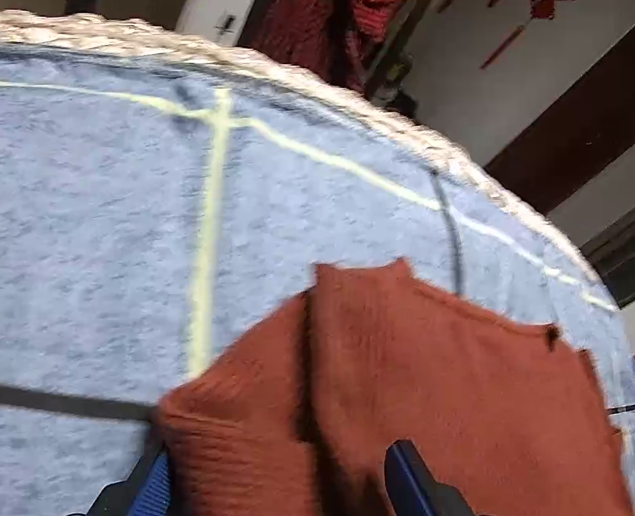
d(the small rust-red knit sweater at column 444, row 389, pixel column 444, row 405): 1 cm
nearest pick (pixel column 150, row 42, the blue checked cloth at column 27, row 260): the blue checked cloth at column 27, row 260
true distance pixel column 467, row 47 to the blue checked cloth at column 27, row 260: 293 cm
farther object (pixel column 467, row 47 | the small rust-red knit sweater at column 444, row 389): pixel column 467, row 47
